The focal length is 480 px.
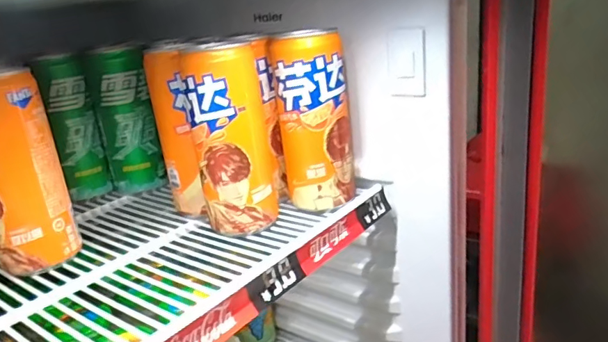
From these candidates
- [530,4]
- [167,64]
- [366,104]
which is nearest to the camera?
[530,4]

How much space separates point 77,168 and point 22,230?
0.148 m

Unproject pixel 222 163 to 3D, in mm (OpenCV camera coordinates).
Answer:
(-60, -6, 353)

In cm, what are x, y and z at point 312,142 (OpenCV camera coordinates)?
(0.6, -2.3, 37.7)

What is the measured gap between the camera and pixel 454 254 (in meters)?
0.427

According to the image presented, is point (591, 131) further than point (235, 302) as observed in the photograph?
Yes

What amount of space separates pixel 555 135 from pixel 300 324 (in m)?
1.108

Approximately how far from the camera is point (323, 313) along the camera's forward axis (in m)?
0.527

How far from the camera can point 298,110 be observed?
0.370 metres

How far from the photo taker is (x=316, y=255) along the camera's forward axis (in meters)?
0.348

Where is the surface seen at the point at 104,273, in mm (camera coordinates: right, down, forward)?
(-145, 75, 350)

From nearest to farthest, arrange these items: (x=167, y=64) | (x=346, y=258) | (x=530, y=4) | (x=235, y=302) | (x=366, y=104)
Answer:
(x=235, y=302) → (x=530, y=4) → (x=167, y=64) → (x=366, y=104) → (x=346, y=258)

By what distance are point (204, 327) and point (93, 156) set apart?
28.0cm

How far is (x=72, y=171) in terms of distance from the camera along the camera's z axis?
1.554 feet

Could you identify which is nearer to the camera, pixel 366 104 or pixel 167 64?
pixel 167 64

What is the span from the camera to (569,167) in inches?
54.46

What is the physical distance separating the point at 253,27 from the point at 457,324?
1.124ft

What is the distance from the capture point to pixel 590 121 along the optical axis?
47.93 inches

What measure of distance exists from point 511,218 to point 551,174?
1.216m

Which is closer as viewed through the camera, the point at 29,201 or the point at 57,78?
the point at 29,201

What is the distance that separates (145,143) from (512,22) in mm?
343

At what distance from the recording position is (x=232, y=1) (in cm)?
46.3

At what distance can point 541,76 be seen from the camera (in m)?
0.343
